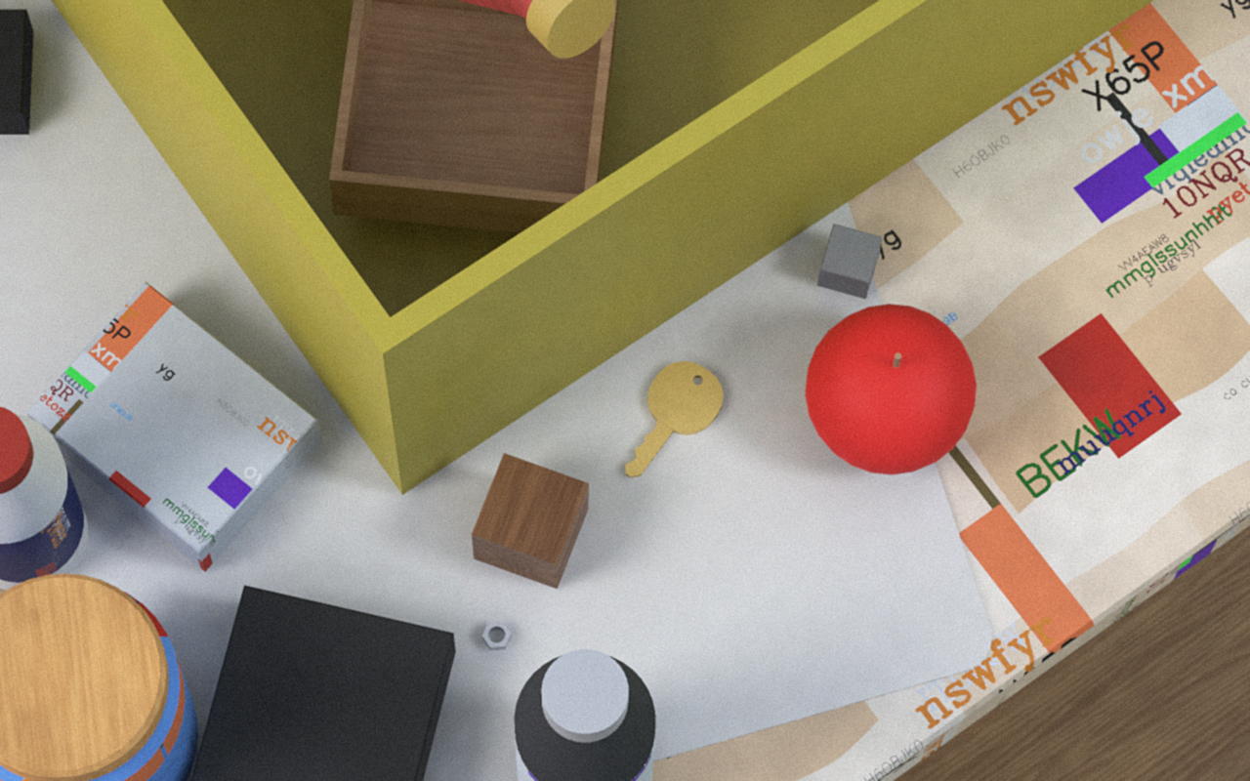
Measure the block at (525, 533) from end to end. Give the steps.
Actual size: about 4.4 cm
Edge pixels: (511, 572), (549, 468)
Apparent size = sqrt((549 - 511)^2 + (572 - 468)^2) = 111 px
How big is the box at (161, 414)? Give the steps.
Actual size: about 9.1 cm
Edge pixels: (83, 350), (268, 501)
Apparent size = sqrt((268 - 83)^2 + (501 - 350)^2) = 239 px
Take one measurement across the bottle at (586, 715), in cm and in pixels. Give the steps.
Actual size: about 4.9 cm
Edge pixels: (515, 715), (654, 715)
Apparent size = 654 - 515 = 139 px
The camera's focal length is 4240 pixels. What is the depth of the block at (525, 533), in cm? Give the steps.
Distance from the camera = focal length * actual size / apparent size = 4240 * 4.4 / 111 = 168.1 cm
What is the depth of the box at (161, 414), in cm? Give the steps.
Distance from the camera = focal length * actual size / apparent size = 4240 * 9.1 / 239 = 161.4 cm
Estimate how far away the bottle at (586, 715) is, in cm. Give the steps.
Distance from the camera = focal length * actual size / apparent size = 4240 * 4.9 / 139 = 149.5 cm
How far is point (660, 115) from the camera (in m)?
1.671
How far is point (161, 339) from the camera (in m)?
1.614
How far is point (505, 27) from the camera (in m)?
1.654
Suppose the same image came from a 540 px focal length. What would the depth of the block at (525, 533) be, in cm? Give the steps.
Distance from the camera = focal length * actual size / apparent size = 540 * 4.4 / 111 = 21.4 cm
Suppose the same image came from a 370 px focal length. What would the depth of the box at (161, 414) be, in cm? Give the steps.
Distance from the camera = focal length * actual size / apparent size = 370 * 9.1 / 239 = 14.1 cm
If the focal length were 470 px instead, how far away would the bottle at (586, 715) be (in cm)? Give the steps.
Distance from the camera = focal length * actual size / apparent size = 470 * 4.9 / 139 = 16.6 cm
